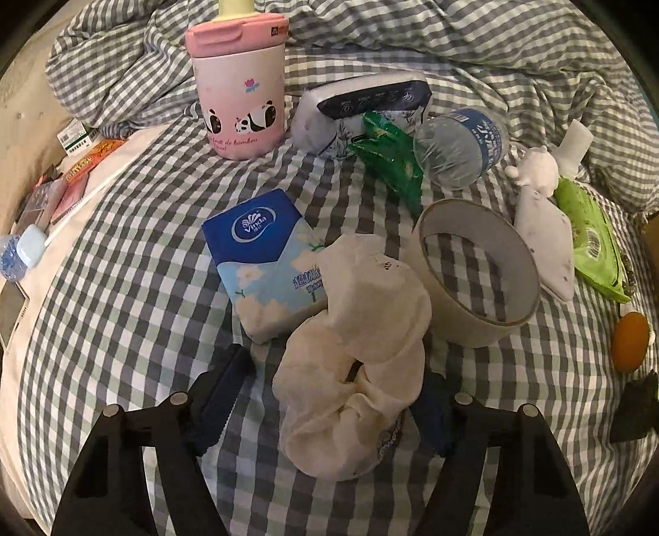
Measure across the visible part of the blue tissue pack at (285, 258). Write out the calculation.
Actual size: about 5.0 cm
Edges: (224, 286), (321, 242)
Apparent size = sqrt((321 - 224)^2 + (286 - 242)^2) = 107 px
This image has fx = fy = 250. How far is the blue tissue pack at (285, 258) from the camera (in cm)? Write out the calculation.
Distance = focal length * actual size / apparent size = 250 * 5.0 / 107 = 11.7 cm
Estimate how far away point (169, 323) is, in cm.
12.4
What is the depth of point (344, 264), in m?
0.087
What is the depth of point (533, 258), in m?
0.110
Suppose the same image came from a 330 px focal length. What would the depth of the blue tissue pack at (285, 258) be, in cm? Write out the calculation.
Distance = focal length * actual size / apparent size = 330 * 5.0 / 107 = 15.4 cm
